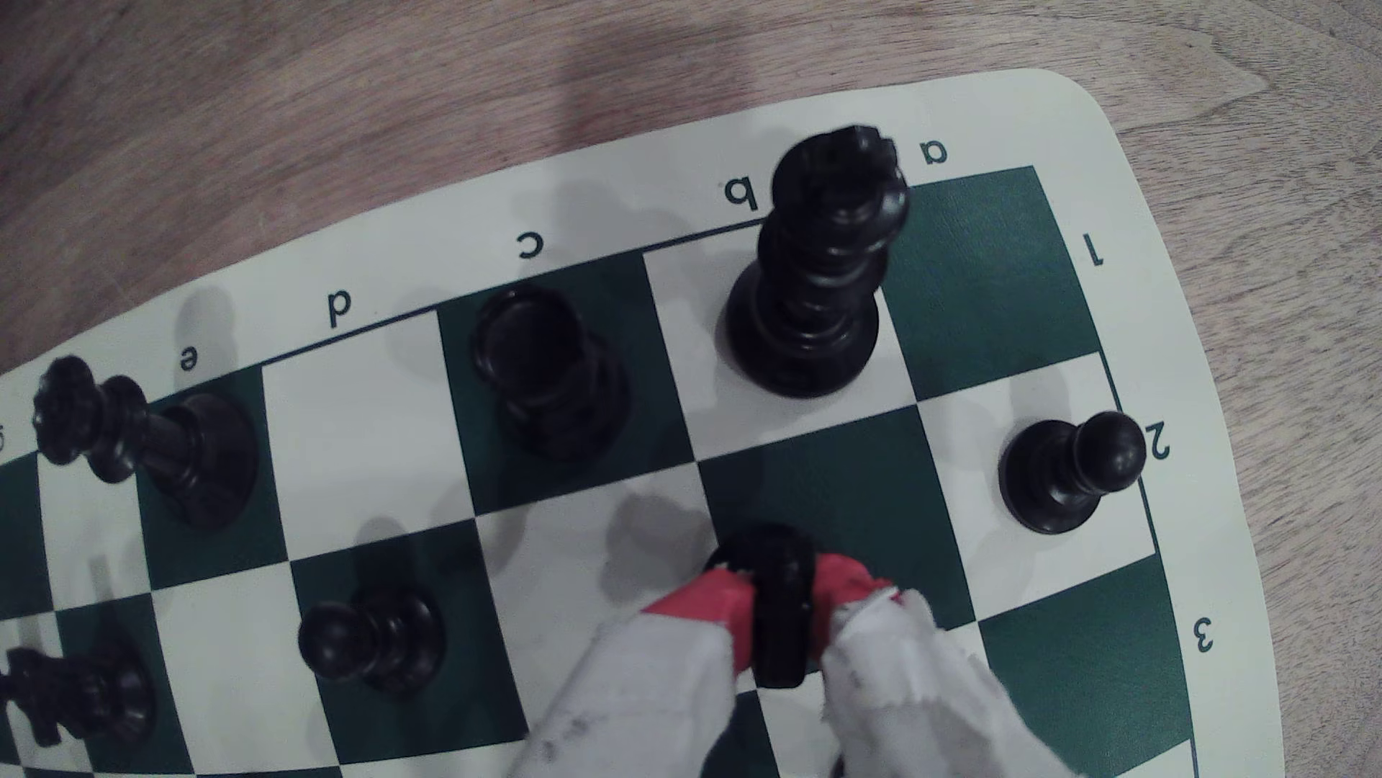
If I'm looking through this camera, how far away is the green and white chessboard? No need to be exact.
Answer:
6 inches
